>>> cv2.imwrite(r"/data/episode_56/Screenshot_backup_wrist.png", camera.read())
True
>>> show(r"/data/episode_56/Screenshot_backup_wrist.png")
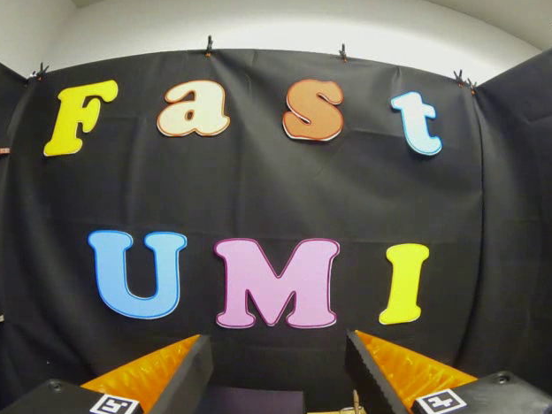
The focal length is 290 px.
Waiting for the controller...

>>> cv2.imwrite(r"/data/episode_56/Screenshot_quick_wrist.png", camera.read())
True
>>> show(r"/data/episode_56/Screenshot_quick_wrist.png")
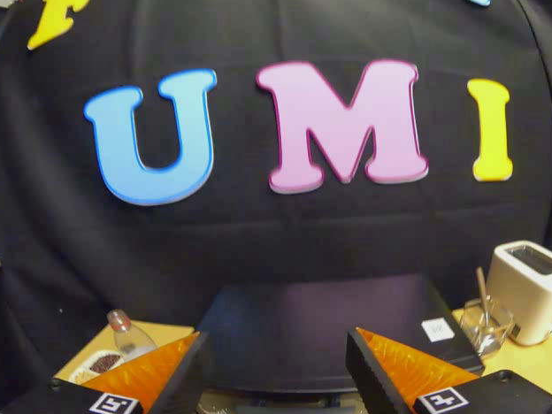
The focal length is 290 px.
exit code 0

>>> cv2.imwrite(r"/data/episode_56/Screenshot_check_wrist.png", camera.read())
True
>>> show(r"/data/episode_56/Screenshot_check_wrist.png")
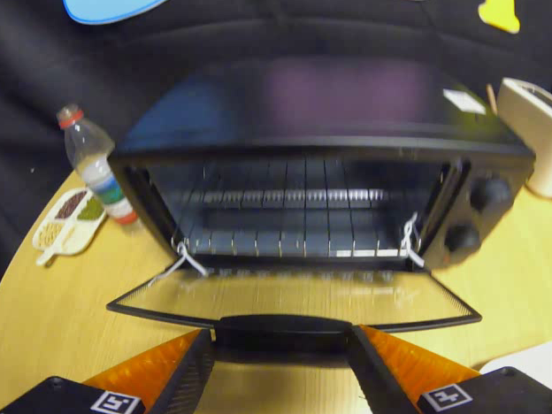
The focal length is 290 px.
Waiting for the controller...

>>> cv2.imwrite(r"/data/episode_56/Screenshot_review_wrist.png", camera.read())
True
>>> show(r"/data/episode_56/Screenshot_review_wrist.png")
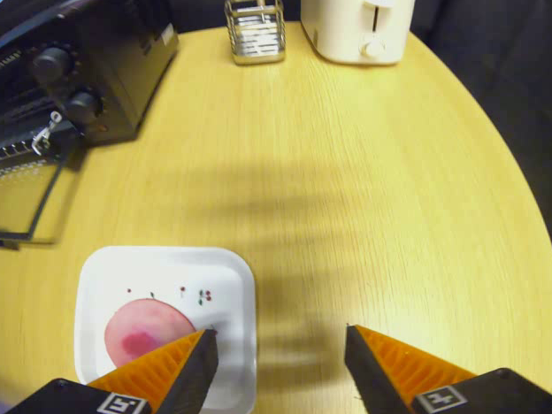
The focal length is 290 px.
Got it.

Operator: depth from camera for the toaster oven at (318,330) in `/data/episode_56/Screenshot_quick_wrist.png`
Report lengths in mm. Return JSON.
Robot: {"answer_mm": 325}
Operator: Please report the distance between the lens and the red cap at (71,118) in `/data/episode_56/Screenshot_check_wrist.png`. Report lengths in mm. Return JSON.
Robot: {"answer_mm": 251}
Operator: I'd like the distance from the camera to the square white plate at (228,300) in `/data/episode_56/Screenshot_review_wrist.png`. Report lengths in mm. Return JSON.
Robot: {"answer_mm": 207}
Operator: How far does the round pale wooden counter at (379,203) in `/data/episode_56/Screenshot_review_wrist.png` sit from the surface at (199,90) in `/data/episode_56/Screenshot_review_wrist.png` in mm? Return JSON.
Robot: {"answer_mm": 283}
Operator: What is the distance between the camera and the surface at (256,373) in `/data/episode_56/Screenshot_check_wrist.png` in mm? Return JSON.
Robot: {"answer_mm": 239}
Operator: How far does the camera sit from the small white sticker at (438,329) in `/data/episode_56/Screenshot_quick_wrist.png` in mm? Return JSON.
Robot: {"answer_mm": 274}
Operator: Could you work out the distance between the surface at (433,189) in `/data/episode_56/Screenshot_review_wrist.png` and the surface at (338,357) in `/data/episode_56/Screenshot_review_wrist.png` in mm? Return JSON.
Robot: {"answer_mm": 202}
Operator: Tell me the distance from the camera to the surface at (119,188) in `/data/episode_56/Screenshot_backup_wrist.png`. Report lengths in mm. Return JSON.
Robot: {"answer_mm": 763}
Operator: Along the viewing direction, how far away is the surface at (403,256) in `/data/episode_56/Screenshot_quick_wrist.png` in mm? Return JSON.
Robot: {"answer_mm": 610}
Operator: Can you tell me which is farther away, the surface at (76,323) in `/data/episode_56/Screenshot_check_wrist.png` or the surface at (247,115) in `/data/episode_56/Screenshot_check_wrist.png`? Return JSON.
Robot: {"answer": "surface at (76,323) in `/data/episode_56/Screenshot_check_wrist.png`"}
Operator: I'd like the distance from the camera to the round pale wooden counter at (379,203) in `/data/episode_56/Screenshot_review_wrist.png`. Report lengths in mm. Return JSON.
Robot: {"answer_mm": 254}
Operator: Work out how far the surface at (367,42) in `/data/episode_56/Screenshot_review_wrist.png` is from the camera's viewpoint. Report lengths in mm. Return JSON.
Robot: {"answer_mm": 306}
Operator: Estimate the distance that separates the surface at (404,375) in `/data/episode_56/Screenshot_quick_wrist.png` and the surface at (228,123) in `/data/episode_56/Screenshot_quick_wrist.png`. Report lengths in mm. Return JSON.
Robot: {"answer_mm": 566}
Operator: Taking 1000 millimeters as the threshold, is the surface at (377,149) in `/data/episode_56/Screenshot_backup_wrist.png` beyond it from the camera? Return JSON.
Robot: {"answer": false}
